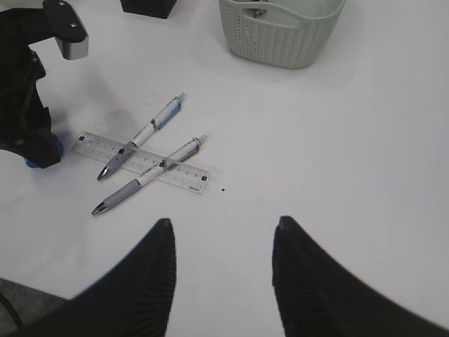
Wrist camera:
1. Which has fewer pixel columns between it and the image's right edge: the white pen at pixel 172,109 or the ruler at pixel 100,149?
the white pen
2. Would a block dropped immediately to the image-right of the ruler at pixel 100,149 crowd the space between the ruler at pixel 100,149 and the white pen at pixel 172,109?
yes
